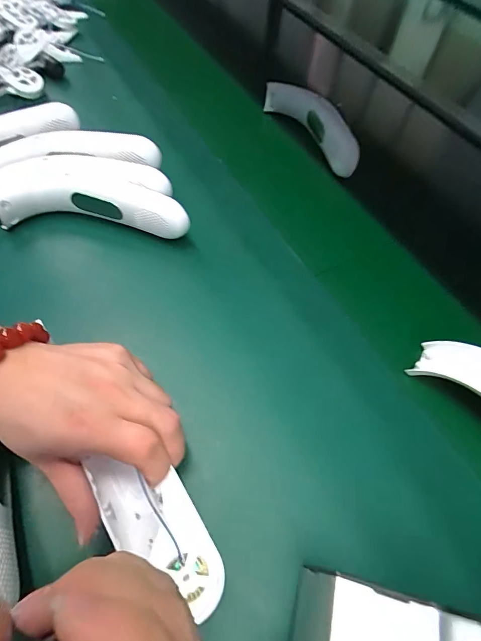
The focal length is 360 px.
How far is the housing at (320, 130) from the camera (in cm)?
52.4
